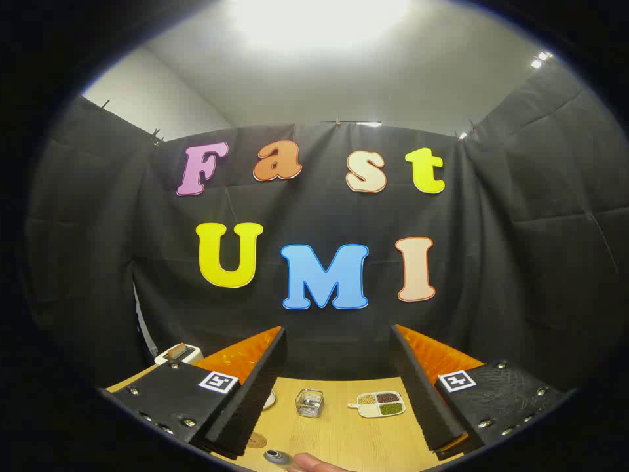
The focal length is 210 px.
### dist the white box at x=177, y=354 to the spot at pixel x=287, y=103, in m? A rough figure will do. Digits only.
2.6

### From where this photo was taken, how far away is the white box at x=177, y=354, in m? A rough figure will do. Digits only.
0.6

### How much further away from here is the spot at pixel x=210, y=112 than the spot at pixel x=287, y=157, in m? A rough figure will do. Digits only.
1.0

